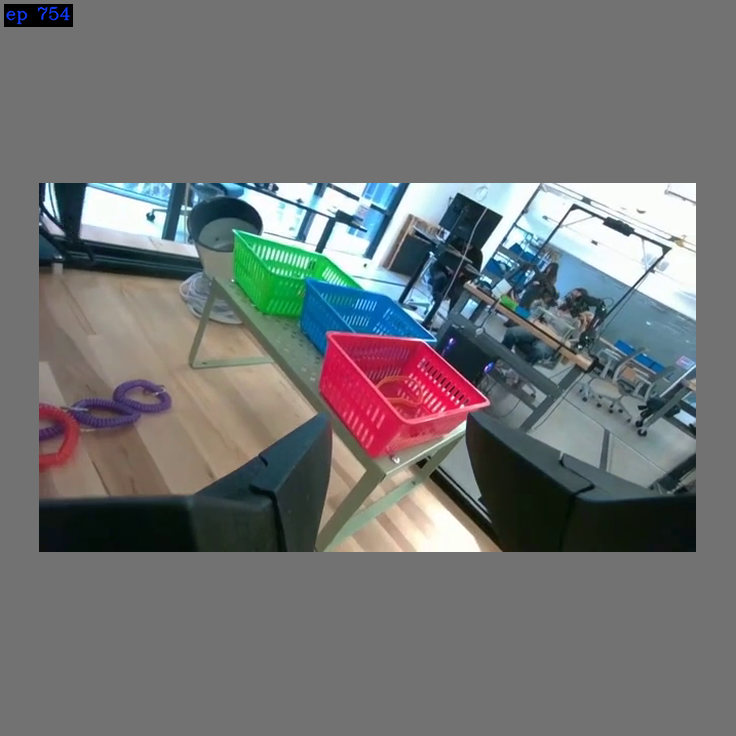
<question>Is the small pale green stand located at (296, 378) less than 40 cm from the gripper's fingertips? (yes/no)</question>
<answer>Yes</answer>
